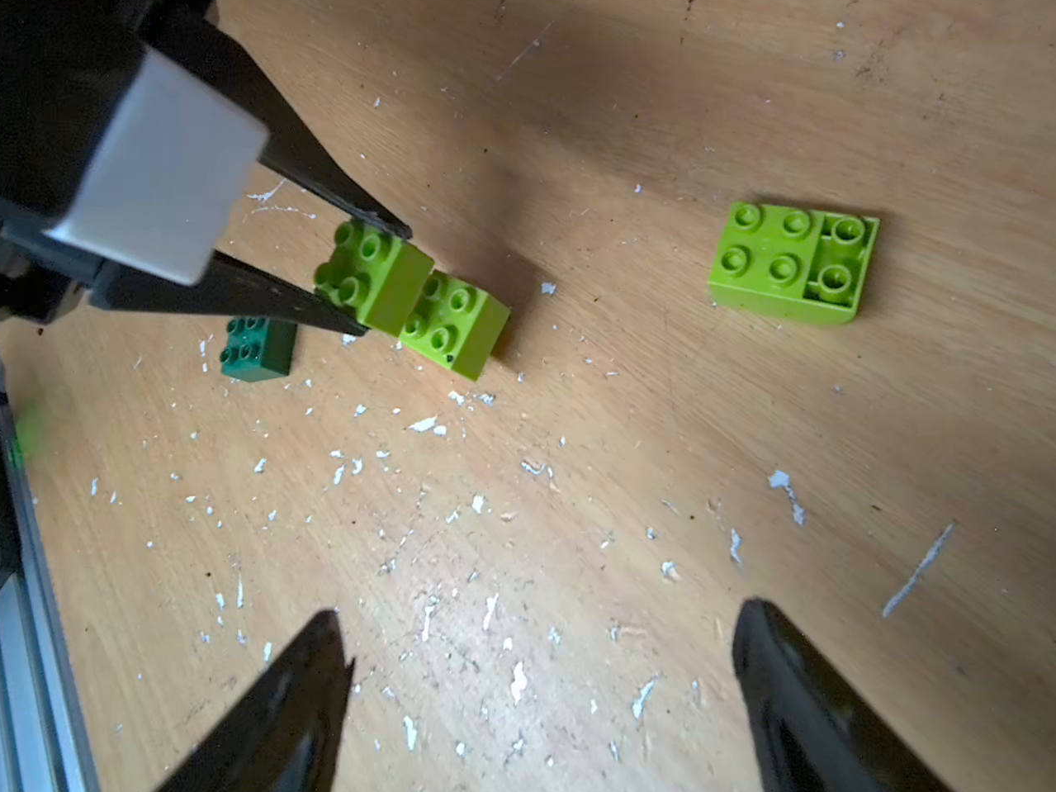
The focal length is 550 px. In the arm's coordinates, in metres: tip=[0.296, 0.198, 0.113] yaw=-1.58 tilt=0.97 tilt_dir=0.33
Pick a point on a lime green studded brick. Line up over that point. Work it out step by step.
Lime green studded brick: pixel (792, 260)
Going straight down, the gripper lands at: (671, 615)
Error right in the picture ≈ 0.055 m
Error up in the picture ≈ 0.101 m
Picture right, in the arm's axes = (cos(yaw), sin(yaw)) = (cos(-1.58), sin(-1.58)) = (-0.009, -1.000)
Picture up, in the arm's axes = (-sin(yaw), cos(yaw)) = (1.000, -0.009)
Move = error right × picture right + error up × picture up = 0.055 × (-0.009, -1.000) + 0.101 × (1.000, -0.009) = (0.101, -0.056) m
Goal = tip + move = (0.296, 0.198) + (0.101, -0.056) = (0.397, 0.142) m
Distance to move = √(0.101² + (-0.056)²) = 0.115 m
Already lined up (within 0.02 m)? 0.115 ≥ 0.02, so no
